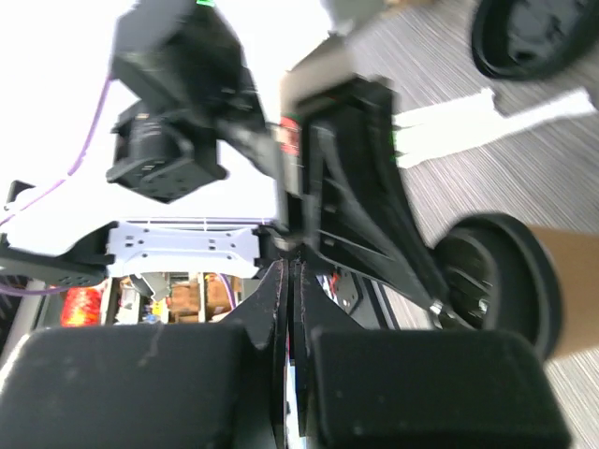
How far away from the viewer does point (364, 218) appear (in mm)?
198

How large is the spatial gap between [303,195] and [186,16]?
10.8 centimetres

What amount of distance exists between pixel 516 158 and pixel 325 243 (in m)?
0.171

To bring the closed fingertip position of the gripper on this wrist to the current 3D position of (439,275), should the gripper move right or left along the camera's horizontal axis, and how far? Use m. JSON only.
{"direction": "right", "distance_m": 0.081}

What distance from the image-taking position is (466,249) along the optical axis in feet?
0.622

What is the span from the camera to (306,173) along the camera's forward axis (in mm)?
194

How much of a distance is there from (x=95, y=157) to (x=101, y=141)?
0.048 ft

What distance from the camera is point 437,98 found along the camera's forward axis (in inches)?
14.75

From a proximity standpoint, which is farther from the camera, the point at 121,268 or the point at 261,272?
the point at 261,272

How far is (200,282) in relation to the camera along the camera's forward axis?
4109mm

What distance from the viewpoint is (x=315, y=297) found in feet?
0.326

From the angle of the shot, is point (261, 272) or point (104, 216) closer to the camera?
point (104, 216)

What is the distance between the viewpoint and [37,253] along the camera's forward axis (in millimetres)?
384

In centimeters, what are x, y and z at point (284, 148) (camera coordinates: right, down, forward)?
(-0.9, -3.9, 18.8)

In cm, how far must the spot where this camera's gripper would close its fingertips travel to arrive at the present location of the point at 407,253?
8.0

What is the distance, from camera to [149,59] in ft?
0.624

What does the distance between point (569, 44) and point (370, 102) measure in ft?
0.474

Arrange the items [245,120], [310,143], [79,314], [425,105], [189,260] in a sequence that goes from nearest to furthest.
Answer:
[310,143] < [245,120] < [425,105] < [189,260] < [79,314]

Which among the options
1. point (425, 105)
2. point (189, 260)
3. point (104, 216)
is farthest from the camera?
point (189, 260)

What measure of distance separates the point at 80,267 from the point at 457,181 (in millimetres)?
420

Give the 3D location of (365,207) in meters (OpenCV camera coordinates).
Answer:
(0.034, -0.009, 0.193)

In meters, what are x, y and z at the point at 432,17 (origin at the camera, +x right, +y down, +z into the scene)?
(0.139, -0.218, 0.382)

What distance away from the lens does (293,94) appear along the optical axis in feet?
0.572

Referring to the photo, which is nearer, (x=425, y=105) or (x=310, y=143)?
(x=310, y=143)

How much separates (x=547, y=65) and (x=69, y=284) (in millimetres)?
508

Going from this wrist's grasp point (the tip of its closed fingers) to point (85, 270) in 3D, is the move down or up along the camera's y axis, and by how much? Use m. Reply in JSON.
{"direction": "down", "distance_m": 0.036}

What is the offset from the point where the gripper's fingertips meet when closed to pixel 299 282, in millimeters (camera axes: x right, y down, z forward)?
(3, 0, -37)
